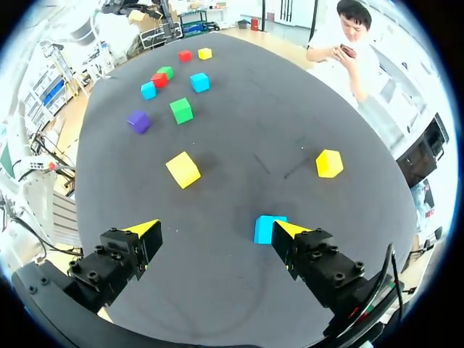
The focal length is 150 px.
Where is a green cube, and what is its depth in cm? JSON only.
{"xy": [181, 108], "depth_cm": 23.3}
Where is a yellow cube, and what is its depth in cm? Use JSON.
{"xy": [183, 168], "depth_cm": 18.1}
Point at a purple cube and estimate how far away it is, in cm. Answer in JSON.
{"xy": [138, 119], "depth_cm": 23.2}
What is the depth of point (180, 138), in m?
0.242
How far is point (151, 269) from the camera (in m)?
0.151
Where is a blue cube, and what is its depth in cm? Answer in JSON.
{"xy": [263, 228], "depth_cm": 14.3}
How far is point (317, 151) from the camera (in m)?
0.216
